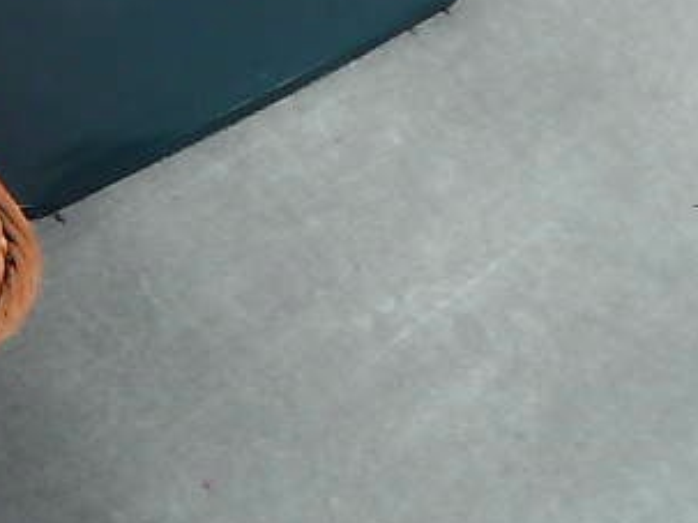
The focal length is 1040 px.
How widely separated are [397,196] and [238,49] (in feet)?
0.291

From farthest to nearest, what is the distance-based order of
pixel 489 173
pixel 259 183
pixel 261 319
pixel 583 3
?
pixel 583 3 > pixel 489 173 > pixel 259 183 > pixel 261 319

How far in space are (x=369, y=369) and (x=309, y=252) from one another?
0.053m

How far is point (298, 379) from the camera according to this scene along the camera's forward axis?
0.383 m

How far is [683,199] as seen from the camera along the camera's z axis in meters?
0.496

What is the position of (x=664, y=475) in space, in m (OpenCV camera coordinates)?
(0.129, 0.087, 0.413)

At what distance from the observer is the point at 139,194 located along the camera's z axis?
15.82 inches

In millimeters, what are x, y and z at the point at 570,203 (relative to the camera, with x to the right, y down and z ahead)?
(100, -26, 471)

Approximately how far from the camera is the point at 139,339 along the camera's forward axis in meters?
0.372

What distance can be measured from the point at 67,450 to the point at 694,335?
27.0cm

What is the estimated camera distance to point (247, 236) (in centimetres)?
40.7

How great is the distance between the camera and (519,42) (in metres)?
0.512

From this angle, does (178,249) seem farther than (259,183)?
No

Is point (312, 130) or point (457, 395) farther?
point (312, 130)

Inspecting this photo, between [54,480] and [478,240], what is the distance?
198 mm

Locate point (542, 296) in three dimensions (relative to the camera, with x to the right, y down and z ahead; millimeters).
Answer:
(82, 14, 439)

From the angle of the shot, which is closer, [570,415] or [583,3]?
[570,415]

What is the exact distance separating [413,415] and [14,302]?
6.16 inches

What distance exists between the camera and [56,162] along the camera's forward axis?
0.393 metres

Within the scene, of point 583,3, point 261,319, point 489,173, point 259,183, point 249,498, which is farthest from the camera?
point 583,3

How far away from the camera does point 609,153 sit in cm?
49.4

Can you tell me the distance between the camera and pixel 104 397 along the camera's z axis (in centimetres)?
35.7

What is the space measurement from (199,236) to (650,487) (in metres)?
0.204
